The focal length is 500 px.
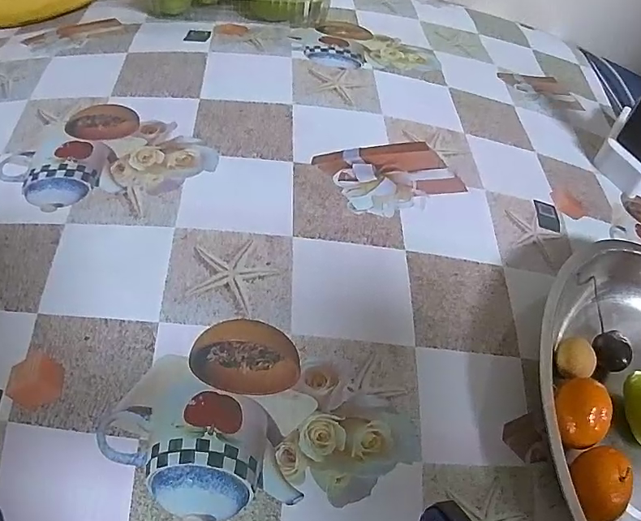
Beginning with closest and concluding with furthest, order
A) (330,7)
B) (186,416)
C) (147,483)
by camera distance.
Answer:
1. (147,483)
2. (186,416)
3. (330,7)

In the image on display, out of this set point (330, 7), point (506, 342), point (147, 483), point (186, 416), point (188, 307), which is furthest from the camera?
point (330, 7)

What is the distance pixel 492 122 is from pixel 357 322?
0.238m

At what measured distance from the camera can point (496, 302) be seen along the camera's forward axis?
0.287 meters

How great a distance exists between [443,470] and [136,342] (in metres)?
0.164

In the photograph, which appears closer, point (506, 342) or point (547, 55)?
point (506, 342)

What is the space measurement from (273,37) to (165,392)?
32.4cm

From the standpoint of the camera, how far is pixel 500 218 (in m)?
0.327

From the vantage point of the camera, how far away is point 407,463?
22.1cm

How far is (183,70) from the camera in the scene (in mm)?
364

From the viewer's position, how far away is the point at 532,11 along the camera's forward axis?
0.526m

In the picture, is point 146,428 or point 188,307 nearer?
point 146,428

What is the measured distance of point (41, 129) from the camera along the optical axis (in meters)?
0.309

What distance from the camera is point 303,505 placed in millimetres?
201

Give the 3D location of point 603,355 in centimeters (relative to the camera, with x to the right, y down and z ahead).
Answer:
(17.7, 4.8, 26.8)

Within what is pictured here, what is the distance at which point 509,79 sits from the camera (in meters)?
0.443

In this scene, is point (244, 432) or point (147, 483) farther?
point (244, 432)

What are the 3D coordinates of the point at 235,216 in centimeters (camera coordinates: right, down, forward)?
(-4.8, -2.6, 28.7)

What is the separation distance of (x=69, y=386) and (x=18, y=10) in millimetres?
399

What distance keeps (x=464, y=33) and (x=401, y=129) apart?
0.216m

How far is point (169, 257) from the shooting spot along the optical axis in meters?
0.263

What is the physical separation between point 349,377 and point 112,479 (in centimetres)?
12.3

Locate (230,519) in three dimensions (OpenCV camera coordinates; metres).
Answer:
(-0.036, 0.111, 0.191)
